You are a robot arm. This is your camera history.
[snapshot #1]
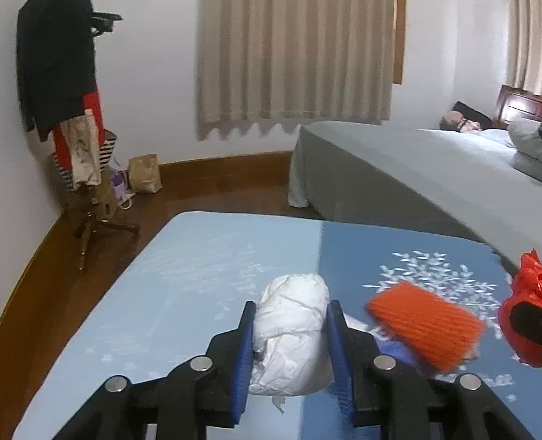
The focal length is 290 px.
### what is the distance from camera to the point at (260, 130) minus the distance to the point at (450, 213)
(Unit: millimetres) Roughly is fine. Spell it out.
one thousand three hundred seventy millimetres

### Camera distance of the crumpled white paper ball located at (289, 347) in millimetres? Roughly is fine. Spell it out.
ninety-five millimetres

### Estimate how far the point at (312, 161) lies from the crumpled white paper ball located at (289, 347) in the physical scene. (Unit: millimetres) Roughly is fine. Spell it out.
one thousand five hundred thirty-nine millimetres

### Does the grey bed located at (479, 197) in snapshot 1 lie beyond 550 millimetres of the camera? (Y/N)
Y

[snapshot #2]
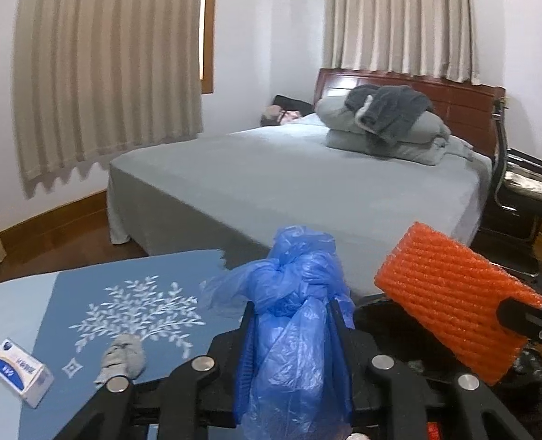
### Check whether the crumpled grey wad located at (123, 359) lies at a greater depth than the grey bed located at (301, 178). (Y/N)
N

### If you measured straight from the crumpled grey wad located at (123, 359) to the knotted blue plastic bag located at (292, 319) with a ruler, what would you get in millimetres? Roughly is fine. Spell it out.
two hundred fifty-seven millimetres

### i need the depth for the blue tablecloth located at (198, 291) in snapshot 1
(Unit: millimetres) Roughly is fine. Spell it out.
three hundred forty-six millimetres

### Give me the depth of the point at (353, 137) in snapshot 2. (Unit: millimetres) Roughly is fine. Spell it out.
one thousand five hundred eighteen millimetres

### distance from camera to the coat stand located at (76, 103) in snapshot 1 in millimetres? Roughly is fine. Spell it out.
eight hundred fifty-two millimetres

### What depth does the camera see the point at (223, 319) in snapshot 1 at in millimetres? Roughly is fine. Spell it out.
three hundred six millimetres

